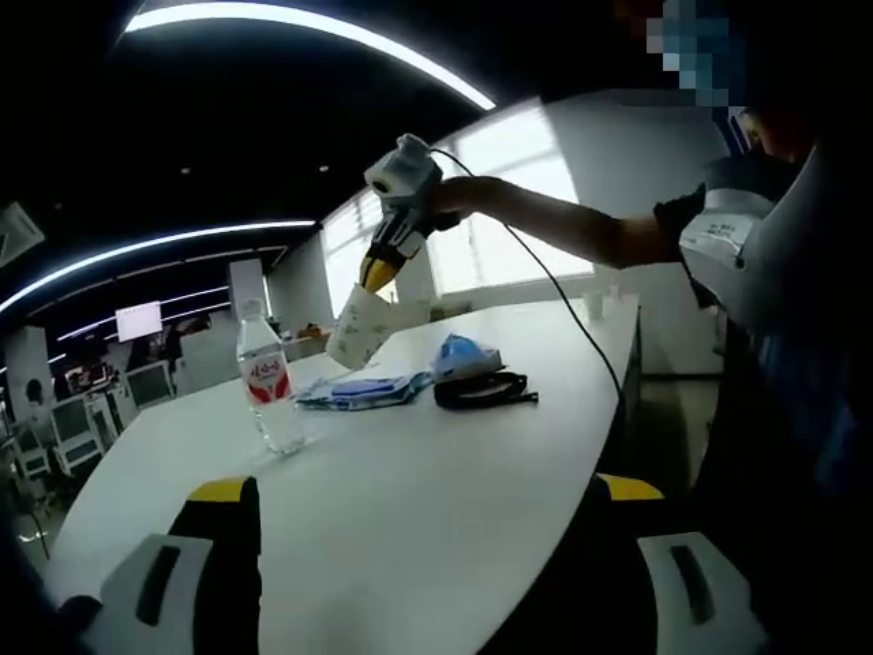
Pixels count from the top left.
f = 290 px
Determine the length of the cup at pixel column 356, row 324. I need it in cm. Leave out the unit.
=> 8.7
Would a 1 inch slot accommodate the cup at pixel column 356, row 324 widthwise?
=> No.
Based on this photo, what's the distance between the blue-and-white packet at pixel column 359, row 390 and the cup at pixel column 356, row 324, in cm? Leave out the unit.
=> 16.6
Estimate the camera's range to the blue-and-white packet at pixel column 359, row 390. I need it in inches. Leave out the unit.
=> 17.4
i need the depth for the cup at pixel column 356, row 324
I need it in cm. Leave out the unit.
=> 30.9
